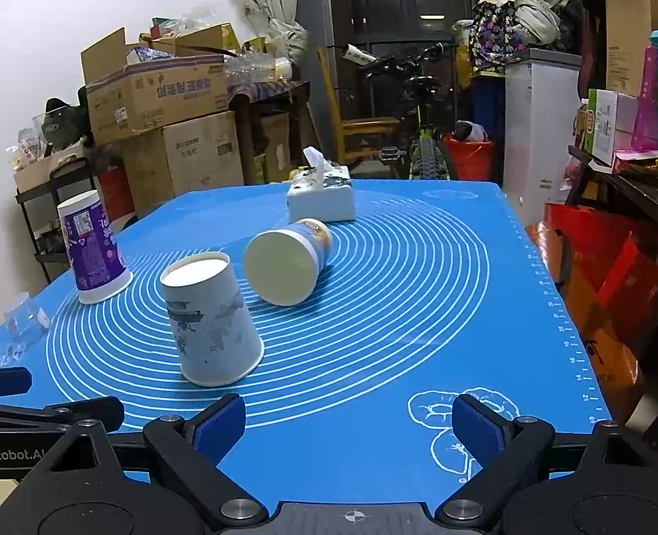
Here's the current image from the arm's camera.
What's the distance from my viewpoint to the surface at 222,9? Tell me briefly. The range from the camera to the surface at 222,9 is 1746 millimeters.
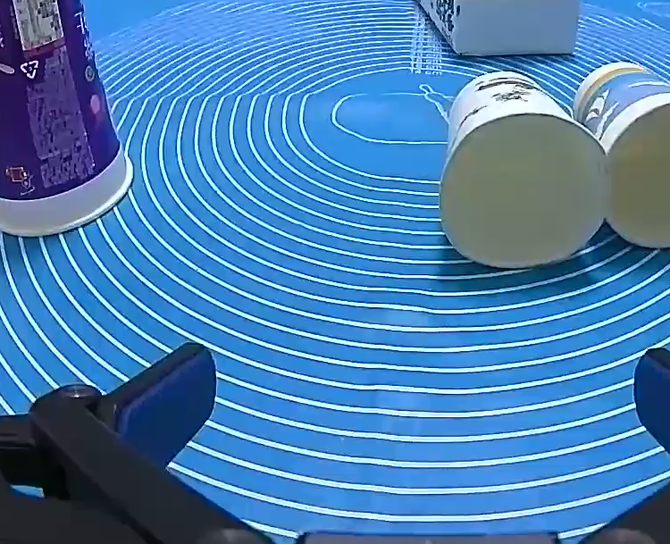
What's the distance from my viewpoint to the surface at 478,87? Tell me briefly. The range from the camera to the surface at 478,87 is 269 millimeters.
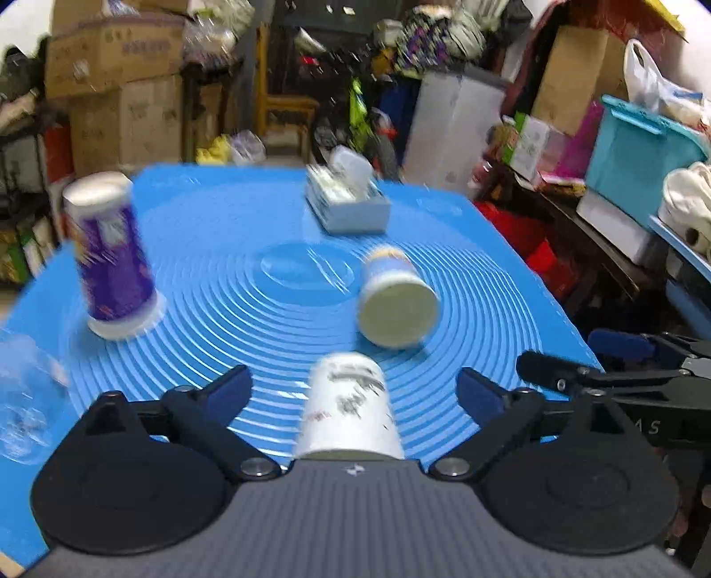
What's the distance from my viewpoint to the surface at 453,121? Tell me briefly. The range from the camera to the surface at 453,121 is 1327 millimeters.
